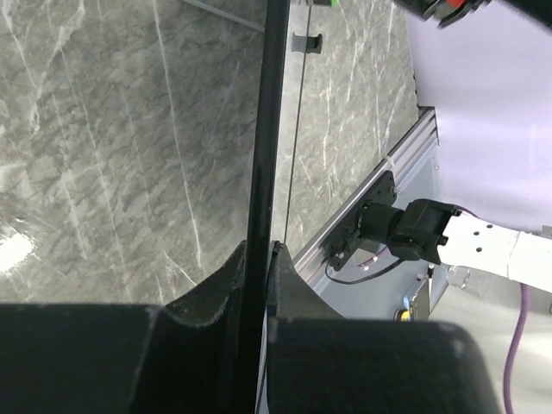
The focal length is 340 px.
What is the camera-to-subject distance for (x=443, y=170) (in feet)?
2.487

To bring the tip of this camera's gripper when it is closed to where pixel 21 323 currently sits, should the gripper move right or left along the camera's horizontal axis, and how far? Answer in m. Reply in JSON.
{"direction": "left", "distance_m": 0.019}

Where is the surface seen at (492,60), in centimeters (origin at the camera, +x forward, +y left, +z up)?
(55.1, -35.9, 24.5)

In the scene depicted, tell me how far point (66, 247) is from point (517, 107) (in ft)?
2.269

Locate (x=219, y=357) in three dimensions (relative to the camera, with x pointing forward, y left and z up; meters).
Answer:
(0.051, 0.008, -0.023)

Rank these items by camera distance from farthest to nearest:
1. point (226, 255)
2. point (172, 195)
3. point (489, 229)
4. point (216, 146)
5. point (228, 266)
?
point (489, 229)
point (226, 255)
point (216, 146)
point (172, 195)
point (228, 266)

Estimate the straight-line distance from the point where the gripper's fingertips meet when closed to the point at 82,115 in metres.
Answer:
0.209

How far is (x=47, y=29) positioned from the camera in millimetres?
239

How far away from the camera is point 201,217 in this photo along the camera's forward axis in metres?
0.363

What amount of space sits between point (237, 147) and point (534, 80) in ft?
1.638

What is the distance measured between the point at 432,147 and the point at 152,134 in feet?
1.973

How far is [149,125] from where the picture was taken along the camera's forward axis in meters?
0.304

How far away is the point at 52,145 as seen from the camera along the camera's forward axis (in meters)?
0.256

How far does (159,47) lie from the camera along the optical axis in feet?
0.966

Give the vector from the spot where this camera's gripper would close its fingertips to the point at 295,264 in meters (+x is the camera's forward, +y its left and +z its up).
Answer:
(0.337, -0.035, -0.062)

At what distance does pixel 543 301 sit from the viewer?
0.977 metres

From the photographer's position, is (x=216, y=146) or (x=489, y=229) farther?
(x=489, y=229)

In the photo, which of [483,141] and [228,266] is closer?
[228,266]

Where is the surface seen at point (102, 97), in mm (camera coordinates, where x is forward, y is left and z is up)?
(272, 141, 91)

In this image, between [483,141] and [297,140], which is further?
[483,141]

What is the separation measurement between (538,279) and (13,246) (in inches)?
20.91

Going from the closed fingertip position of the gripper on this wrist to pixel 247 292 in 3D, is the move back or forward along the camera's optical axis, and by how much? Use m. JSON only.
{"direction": "back", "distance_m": 0.059}

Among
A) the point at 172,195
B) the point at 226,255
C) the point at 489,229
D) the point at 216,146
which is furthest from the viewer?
the point at 489,229

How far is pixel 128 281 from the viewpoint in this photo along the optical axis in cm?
32.3

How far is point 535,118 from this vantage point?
0.566 meters

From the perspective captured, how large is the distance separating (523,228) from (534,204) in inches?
3.00

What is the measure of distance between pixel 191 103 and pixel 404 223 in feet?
1.092
